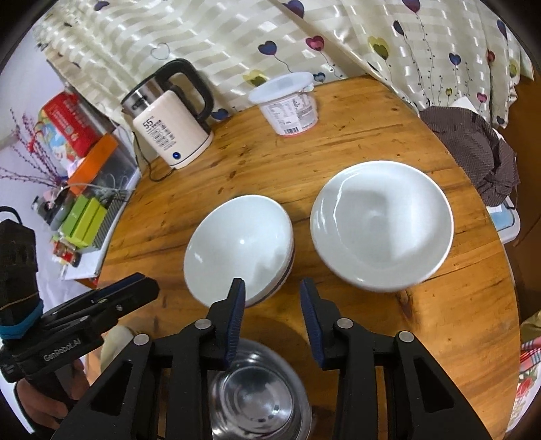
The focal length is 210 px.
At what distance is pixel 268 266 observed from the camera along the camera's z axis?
182 millimetres

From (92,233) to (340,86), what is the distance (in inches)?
32.99

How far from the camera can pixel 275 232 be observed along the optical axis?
19.0 cm

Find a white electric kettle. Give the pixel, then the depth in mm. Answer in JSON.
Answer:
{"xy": [169, 129], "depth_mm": 384}

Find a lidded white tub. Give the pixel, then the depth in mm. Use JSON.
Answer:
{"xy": [287, 105], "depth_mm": 280}

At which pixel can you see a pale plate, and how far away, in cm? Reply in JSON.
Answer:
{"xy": [115, 342], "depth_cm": 22.2}

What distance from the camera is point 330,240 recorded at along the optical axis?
0.500 feet

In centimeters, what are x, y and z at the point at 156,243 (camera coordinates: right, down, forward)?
(-21.0, 2.5, 34.4)

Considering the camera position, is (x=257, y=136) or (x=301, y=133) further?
(x=257, y=136)

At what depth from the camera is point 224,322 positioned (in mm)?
80

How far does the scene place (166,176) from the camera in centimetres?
48.2

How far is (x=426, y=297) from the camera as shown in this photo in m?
0.136

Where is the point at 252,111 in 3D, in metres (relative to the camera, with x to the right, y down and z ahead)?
(-0.045, -0.307, 0.479)

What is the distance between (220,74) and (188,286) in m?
0.508

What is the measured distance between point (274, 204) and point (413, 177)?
0.409 feet

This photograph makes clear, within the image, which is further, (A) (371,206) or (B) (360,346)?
(A) (371,206)

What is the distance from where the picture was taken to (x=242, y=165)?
0.350 m

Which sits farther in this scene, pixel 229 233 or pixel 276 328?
pixel 229 233

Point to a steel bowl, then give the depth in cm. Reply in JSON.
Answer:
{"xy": [257, 393], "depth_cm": 14.9}

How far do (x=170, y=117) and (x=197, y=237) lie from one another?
0.335 meters

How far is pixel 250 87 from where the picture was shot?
0.464 metres
